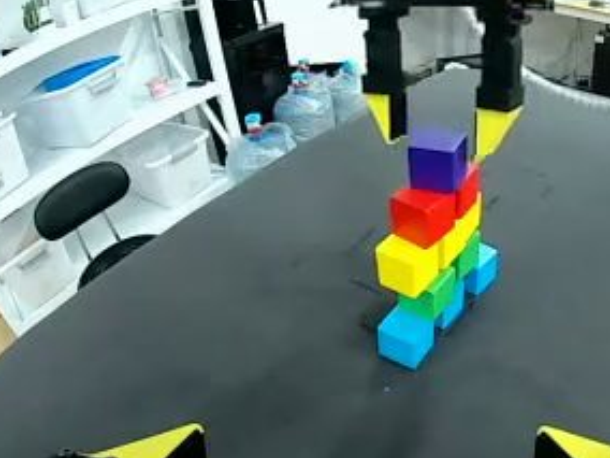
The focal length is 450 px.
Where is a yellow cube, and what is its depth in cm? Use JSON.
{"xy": [407, 267], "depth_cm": 28.3}
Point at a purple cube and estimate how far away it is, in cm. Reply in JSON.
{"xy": [437, 149], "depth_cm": 26.7}
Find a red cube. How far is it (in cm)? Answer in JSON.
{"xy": [422, 213], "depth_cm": 27.4}
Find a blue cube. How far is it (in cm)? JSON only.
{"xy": [402, 334], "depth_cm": 31.2}
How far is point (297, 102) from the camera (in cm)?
185.2
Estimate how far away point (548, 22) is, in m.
2.728
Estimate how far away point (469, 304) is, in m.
0.368
